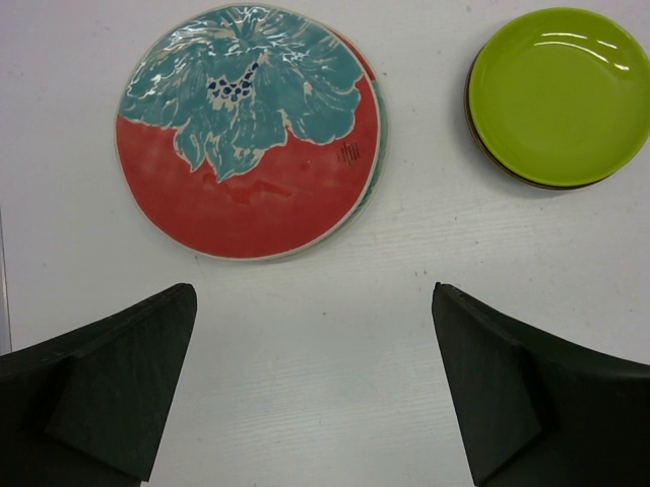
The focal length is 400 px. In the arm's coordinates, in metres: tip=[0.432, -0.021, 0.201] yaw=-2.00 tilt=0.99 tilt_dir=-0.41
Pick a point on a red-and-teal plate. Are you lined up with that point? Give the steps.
Red-and-teal plate: at (244, 132)
Going straight down, the gripper lands at: (328, 292)
Gap right in the image ≈ -0.070 m
Gap up in the image ≈ 0.133 m
Image right, in the arm's axes = (cos(yaw), sin(yaw)) = (cos(-2.00), sin(-2.00)) = (-0.416, -0.909)
Image up, in the arm's axes = (-sin(yaw), cos(yaw)) = (0.909, -0.416)
Move = gap right × image right + gap up × image up = -0.070 × (-0.416, -0.909) + 0.133 × (0.909, -0.416) = (0.150, 0.008) m
Goal = tip + move = (0.432, -0.021) + (0.150, 0.008) = (0.582, -0.013) m
Length of the move = √(0.150² + 0.008²) = 0.150 m
Lined up (within 0.02 m)? 0.150 ≥ 0.02, so no
